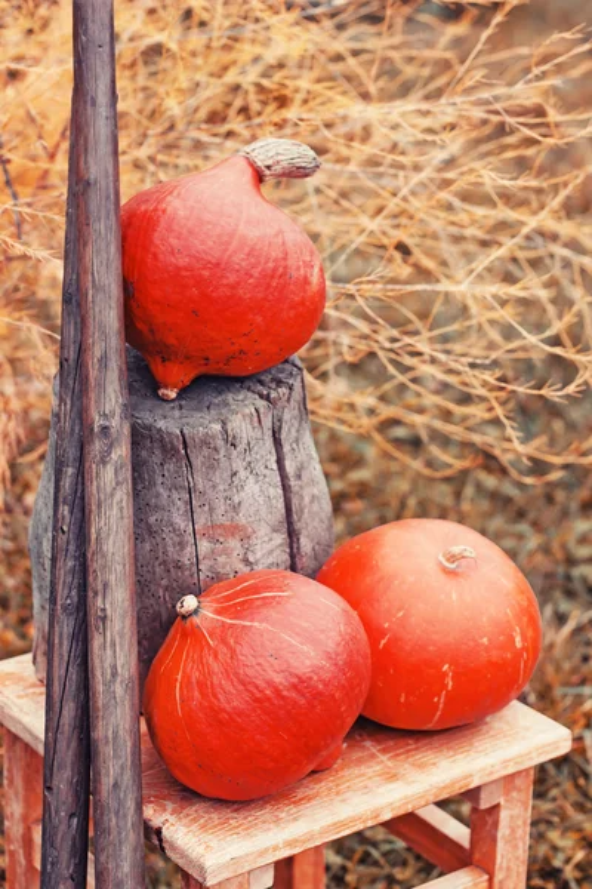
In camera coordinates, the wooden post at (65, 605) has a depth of 1.4 m.
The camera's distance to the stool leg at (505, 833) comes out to 1.6 m.
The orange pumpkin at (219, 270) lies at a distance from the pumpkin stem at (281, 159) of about 0.1 m.
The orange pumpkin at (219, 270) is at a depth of 1.5 m.
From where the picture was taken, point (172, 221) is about 1.5 m away.
